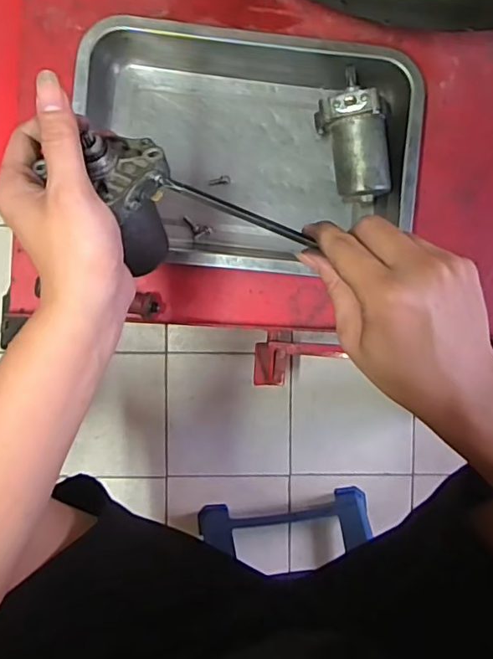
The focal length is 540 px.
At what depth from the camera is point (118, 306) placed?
33.2cm

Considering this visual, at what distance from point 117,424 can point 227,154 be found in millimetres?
494

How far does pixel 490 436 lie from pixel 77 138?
0.28 metres

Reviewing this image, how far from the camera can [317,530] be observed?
2.774ft

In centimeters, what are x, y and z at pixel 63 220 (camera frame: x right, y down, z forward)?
(-10.1, -6.0, 29.5)

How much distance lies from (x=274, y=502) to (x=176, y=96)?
612 mm

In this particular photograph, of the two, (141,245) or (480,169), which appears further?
(480,169)

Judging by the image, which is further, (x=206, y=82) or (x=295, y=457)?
(x=295, y=457)

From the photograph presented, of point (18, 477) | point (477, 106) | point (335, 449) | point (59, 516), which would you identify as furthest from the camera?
point (335, 449)

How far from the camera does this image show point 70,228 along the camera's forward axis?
296 mm

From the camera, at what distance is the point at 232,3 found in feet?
1.71

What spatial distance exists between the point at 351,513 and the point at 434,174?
495 mm

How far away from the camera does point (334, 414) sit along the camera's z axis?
0.85m

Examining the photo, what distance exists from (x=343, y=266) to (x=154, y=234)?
136 mm

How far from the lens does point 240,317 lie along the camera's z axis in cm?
52.8

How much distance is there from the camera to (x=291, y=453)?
85.6 centimetres

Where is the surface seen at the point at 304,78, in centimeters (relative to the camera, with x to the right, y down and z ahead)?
(5.6, -24.2, 51.8)

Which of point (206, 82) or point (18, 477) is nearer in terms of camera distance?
point (18, 477)

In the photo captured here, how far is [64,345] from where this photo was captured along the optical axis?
12.10 inches

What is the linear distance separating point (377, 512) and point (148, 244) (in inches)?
25.34

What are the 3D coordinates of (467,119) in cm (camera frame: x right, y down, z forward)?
(21.4, -20.4, 52.2)

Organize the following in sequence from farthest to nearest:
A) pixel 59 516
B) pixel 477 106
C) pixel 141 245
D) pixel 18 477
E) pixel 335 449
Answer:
pixel 335 449 > pixel 477 106 > pixel 59 516 > pixel 141 245 > pixel 18 477

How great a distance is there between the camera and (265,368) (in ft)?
2.42
